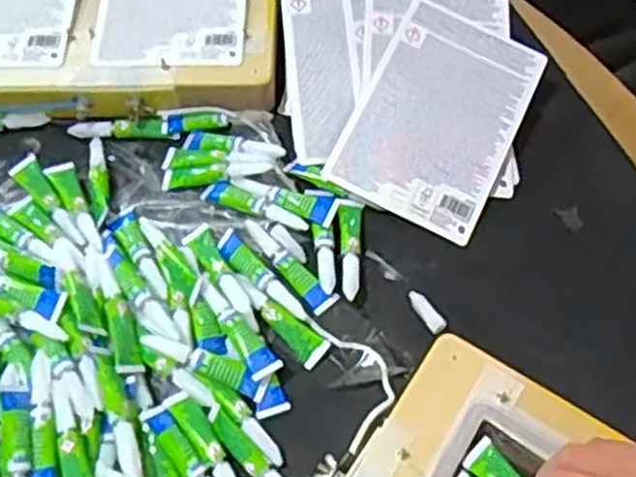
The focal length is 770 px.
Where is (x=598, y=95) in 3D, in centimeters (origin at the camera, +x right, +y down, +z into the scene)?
(23.1, -11.8, 61.4)

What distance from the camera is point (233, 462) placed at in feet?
1.556

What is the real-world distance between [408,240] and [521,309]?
9.0 cm

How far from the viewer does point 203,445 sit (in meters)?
0.477

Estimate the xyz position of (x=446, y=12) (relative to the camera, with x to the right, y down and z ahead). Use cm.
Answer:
(10.1, -17.8, 58.6)

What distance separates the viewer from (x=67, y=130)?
59.5cm

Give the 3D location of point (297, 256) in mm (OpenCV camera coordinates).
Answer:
(-13, 11, 537)

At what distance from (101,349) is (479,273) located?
251 mm

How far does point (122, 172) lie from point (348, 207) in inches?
6.81

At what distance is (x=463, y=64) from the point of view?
57.3cm

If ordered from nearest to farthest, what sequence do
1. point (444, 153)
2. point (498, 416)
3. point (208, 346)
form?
point (498, 416) < point (208, 346) < point (444, 153)

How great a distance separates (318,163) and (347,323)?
125 mm

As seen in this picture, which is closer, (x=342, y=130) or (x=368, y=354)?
(x=368, y=354)

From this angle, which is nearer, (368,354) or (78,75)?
(368,354)

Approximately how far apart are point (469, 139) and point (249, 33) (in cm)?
19.1

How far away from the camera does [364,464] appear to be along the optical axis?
44.1 cm

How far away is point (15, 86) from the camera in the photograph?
579 millimetres

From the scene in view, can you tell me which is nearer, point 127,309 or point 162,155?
point 127,309

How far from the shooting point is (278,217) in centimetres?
54.4

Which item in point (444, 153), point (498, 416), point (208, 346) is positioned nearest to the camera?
point (498, 416)

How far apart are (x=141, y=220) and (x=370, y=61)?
0.205 meters

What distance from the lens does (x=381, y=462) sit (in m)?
0.441

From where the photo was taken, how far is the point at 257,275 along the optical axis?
0.521 m
